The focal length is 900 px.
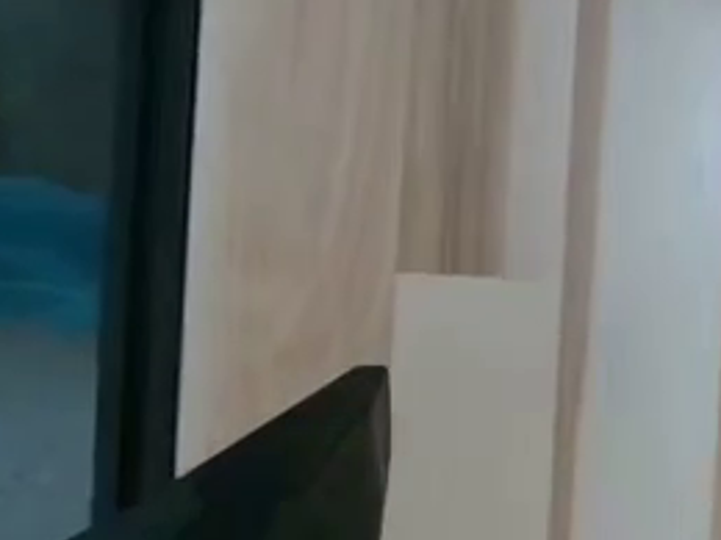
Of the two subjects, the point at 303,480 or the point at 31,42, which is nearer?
the point at 303,480

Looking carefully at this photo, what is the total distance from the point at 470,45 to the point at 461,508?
12.0cm

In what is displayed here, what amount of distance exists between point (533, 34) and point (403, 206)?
0.184ft

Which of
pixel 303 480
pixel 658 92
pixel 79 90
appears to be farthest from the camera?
pixel 79 90

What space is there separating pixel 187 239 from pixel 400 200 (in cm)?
5.6

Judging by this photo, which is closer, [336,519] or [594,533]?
[336,519]

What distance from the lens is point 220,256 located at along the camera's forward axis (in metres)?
0.242

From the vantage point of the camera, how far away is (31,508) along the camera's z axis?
39.09 inches

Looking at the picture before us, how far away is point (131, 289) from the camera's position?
0.244 meters

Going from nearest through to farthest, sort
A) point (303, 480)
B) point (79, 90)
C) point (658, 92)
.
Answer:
point (303, 480), point (658, 92), point (79, 90)

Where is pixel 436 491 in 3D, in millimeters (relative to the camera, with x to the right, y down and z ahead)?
(20, 58, 236)

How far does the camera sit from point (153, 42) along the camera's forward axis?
0.791 feet

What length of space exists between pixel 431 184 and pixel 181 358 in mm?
78

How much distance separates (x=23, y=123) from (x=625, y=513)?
0.886 m

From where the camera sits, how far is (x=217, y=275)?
242 millimetres

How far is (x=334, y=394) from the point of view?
3.84 inches

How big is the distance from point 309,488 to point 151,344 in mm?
176

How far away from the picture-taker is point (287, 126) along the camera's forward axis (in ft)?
0.783

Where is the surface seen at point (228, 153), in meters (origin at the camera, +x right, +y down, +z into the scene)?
(-0.033, -0.030, 0.241)

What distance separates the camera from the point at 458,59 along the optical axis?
233 millimetres

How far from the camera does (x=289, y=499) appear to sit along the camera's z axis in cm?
7.4

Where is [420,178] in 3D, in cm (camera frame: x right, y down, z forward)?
(1.6, -2.4, 23.5)
